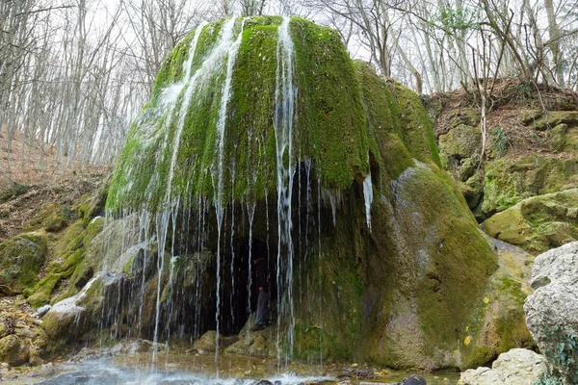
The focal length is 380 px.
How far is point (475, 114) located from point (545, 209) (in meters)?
5.93

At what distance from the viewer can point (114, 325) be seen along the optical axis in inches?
297

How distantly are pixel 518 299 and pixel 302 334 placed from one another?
10.7 ft

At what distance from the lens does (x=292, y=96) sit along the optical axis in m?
5.86

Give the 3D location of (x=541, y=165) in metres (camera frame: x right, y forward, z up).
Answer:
(6.38, 9.63, 0.69)

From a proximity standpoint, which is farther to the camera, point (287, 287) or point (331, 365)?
point (287, 287)

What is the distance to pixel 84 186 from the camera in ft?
46.9

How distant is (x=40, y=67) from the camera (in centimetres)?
2175

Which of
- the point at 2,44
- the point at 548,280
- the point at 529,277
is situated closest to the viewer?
the point at 548,280

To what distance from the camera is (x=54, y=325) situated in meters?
7.01

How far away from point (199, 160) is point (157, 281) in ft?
11.0

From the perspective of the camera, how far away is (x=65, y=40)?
22.2 m

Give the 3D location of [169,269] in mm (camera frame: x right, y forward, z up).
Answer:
(-2449, 7801, -1564)

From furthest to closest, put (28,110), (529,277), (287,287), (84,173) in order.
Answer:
(28,110) → (84,173) → (287,287) → (529,277)

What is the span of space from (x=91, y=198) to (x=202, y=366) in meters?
8.51

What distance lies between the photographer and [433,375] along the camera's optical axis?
5.10 metres

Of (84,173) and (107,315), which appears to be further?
(84,173)

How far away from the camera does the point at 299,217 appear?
6531 millimetres

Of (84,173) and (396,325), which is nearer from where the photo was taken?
(396,325)

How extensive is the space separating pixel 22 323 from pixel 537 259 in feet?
27.3

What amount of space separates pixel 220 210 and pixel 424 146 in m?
4.51

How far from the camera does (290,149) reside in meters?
5.64

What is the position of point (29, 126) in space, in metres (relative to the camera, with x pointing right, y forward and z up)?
(-16.14, 23.75, 4.10)
